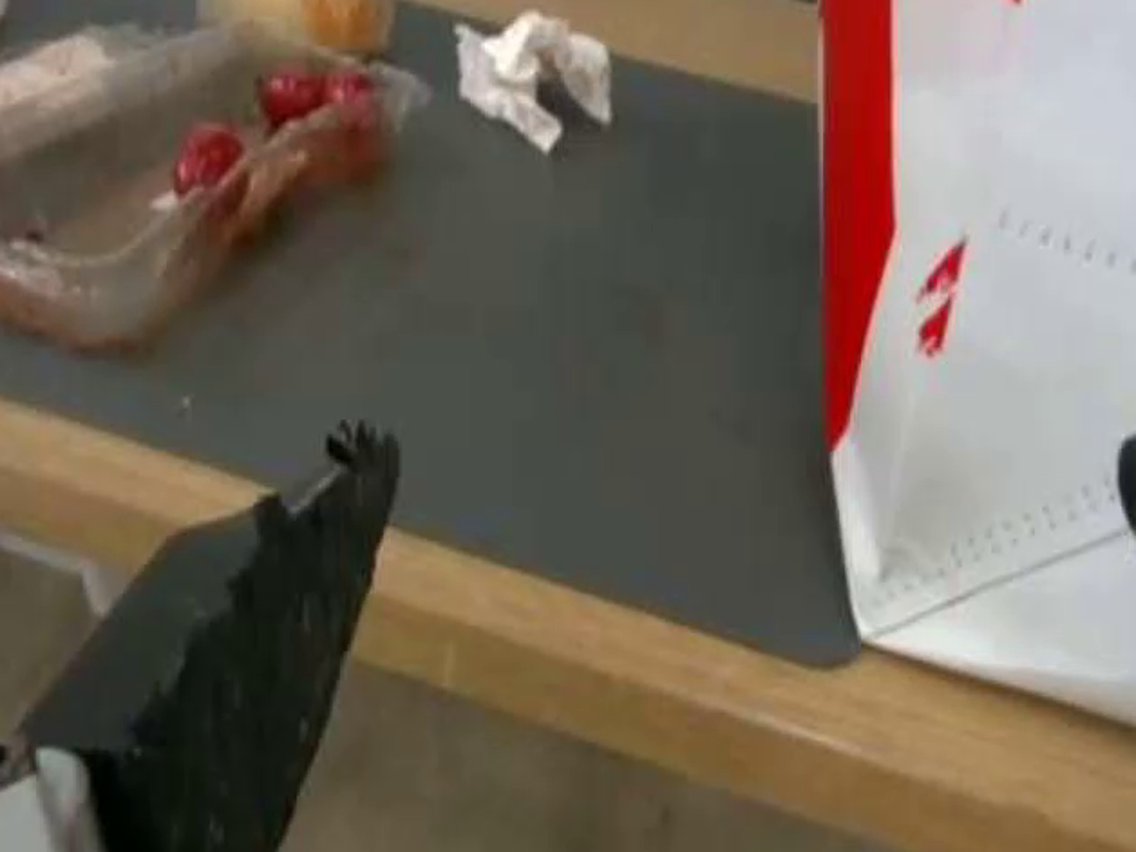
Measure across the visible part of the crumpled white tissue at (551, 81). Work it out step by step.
Physical size ~ 8.3 cm
Edges: (457, 86), (611, 78)
Size in the image = sqrt((611 - 457)**2 + (86 - 78)**2) = 154 px
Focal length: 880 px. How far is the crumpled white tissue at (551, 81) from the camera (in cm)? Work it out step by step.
Depth = focal length * physical size / size in the image = 880 * 8.3 / 154 = 47.4 cm
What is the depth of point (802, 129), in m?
0.546
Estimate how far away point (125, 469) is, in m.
0.266
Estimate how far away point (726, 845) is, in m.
1.181
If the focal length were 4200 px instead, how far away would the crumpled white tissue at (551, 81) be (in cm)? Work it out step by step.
Depth = focal length * physical size / size in the image = 4200 * 8.3 / 154 = 226.4 cm
